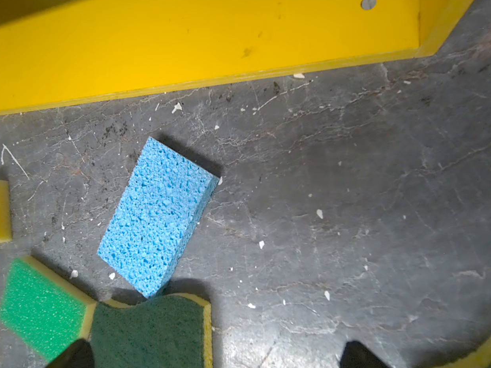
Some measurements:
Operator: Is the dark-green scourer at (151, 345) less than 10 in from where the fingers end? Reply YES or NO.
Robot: YES
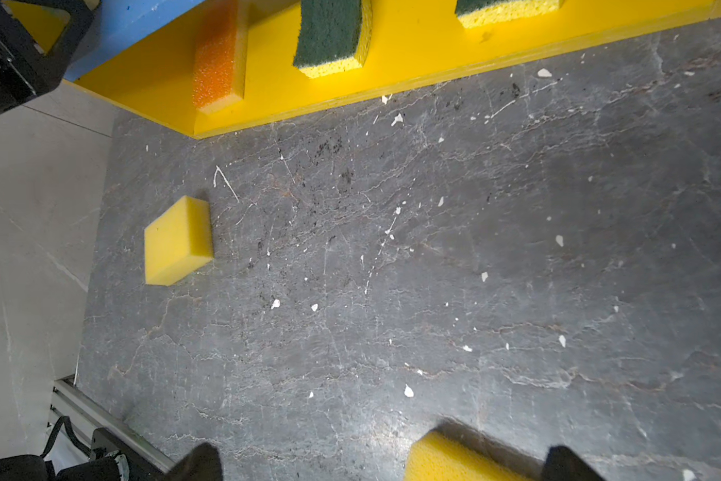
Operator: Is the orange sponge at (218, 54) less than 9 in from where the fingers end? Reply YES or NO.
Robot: NO
